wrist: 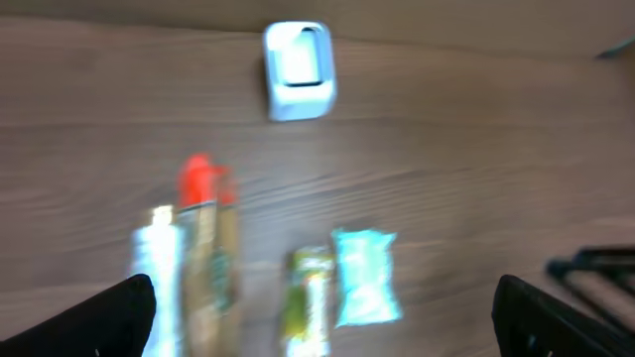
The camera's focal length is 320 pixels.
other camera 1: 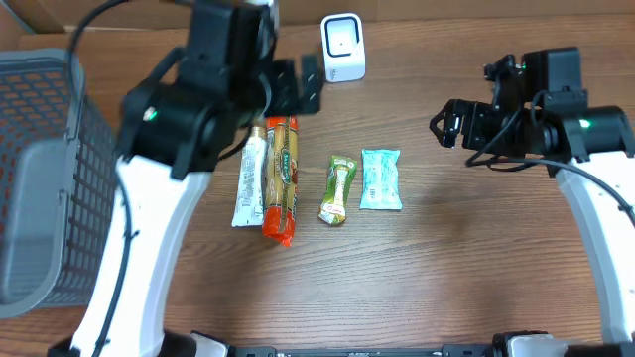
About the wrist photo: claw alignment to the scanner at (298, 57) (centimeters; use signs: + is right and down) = -3.0, -2.6
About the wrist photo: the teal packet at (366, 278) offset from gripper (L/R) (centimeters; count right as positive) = +6.7
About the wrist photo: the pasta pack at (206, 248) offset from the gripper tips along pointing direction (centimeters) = 23.3
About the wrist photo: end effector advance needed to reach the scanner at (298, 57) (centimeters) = 42.0
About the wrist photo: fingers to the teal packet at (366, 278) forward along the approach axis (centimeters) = 27.2
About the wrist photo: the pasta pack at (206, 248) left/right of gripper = left
